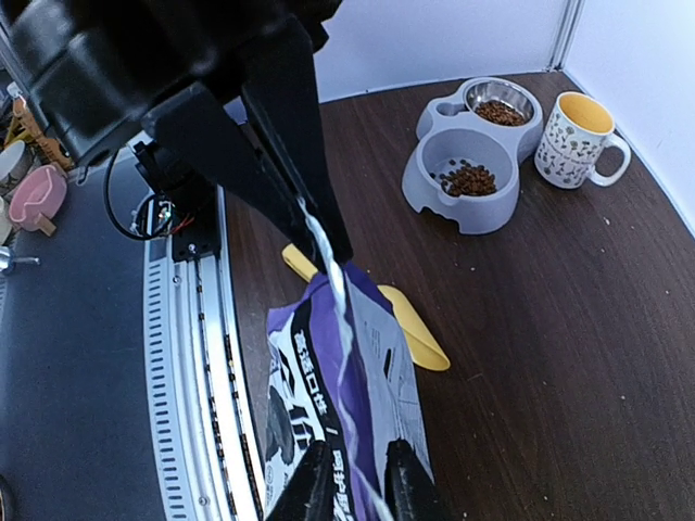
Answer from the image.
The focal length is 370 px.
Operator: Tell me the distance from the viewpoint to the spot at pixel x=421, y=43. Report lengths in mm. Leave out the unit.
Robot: 589
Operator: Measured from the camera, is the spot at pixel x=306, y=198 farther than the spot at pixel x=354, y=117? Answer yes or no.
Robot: no
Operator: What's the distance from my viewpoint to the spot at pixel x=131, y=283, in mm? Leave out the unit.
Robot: 445
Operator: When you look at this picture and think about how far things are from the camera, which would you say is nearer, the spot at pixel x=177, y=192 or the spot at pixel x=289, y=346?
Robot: spot at pixel x=289, y=346
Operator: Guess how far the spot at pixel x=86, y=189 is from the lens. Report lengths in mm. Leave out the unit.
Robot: 542
